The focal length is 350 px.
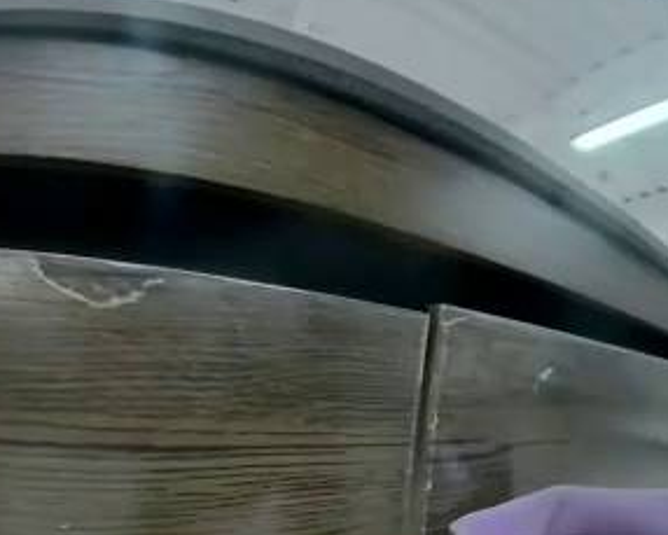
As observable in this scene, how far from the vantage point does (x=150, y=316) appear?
0.389 feet

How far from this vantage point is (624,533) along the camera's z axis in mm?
89

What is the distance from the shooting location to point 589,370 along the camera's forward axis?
0.168m

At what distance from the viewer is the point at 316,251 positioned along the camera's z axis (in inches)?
5.69

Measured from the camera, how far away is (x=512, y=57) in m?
2.337

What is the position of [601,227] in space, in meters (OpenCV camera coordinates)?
(0.158, -0.035, 0.182)

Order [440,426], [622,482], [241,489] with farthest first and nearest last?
[622,482] → [440,426] → [241,489]

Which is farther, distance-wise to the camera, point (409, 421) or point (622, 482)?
point (622, 482)

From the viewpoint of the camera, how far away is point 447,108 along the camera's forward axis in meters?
0.154

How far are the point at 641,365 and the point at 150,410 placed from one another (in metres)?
0.290

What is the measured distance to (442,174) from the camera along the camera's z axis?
15.4 centimetres

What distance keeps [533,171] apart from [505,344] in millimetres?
92

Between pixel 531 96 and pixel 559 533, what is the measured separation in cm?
328.3

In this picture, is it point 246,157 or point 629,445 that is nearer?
point 246,157

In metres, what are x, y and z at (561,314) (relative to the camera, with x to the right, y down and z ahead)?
(0.130, 0.021, 0.177)

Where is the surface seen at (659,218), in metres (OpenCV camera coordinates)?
(3.430, -0.822, 2.933)

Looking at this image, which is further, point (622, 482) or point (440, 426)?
point (622, 482)

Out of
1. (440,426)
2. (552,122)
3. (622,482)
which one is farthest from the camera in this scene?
(552,122)

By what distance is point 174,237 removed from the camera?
13.4 centimetres

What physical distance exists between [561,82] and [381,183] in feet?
10.170

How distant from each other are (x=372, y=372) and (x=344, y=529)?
0.215ft

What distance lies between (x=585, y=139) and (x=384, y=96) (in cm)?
303.0

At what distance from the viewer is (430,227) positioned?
0.149m
